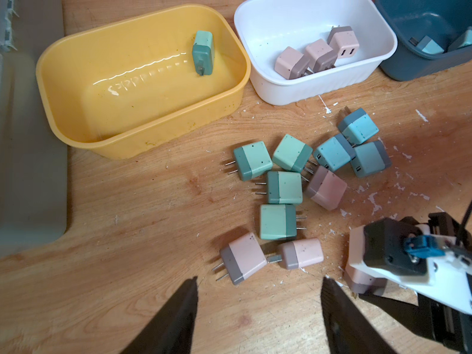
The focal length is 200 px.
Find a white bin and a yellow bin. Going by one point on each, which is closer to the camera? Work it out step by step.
White bin: at (274, 24), depth ≈ 36.4 cm
Yellow bin: at (125, 94), depth ≈ 31.2 cm
Comparison: 31.2 < 36.4
Closer to the camera: yellow bin
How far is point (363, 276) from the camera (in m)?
0.239
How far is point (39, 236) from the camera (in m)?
0.208
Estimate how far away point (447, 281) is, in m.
0.147
